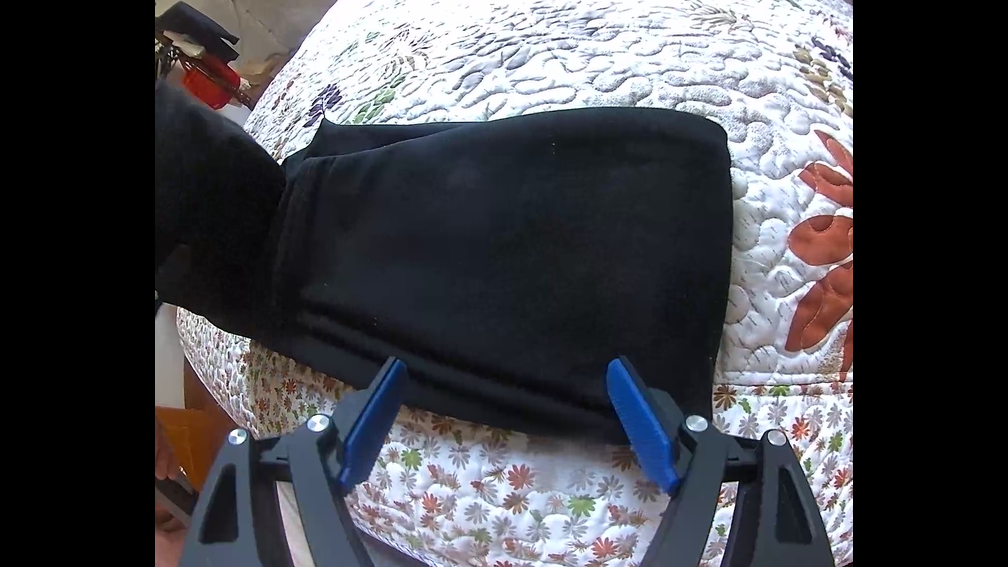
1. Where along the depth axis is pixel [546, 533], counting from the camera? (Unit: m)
approximately 0.122 metres
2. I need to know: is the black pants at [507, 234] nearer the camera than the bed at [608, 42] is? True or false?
true
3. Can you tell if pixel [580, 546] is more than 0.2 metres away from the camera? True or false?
false
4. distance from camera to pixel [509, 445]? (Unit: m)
approximately 0.143 metres
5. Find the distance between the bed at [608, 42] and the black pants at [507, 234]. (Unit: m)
approximately 0.186 metres
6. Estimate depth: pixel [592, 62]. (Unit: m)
approximately 0.176 metres
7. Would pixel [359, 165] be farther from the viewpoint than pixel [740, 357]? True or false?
true
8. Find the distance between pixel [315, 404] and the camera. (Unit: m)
approximately 0.192 metres
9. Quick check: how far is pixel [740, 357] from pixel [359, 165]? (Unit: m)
approximately 0.244 metres
